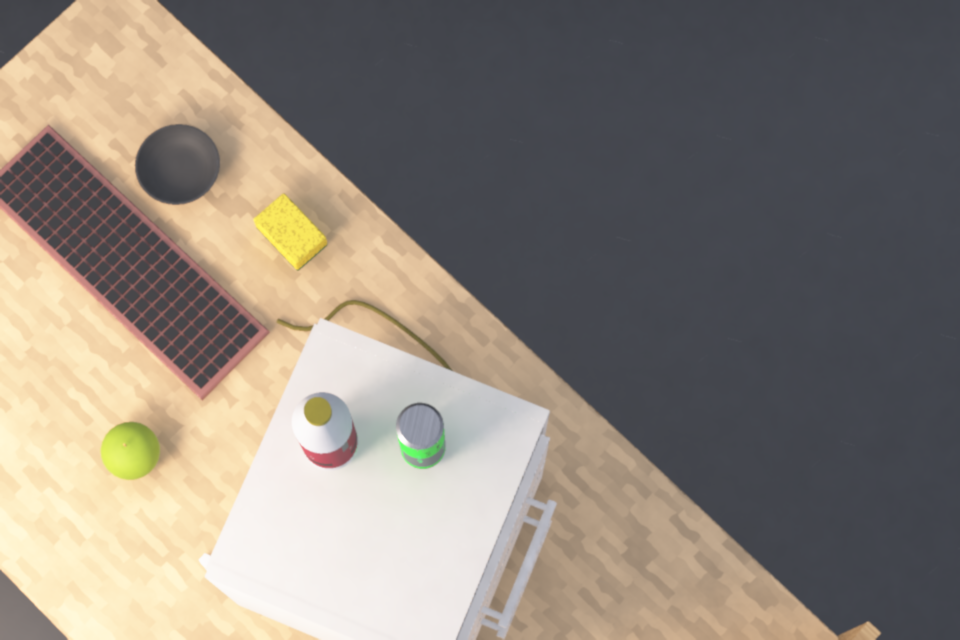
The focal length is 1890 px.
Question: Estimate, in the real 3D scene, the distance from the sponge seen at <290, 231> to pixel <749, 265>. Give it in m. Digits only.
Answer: 1.22

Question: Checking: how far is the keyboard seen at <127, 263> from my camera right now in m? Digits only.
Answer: 2.59

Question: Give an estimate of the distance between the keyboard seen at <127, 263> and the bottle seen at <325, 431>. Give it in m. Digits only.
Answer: 0.65

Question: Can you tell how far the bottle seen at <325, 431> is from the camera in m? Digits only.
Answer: 2.06

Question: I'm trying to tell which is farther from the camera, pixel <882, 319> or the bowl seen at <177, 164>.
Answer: pixel <882, 319>

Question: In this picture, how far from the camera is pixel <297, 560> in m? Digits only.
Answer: 2.19

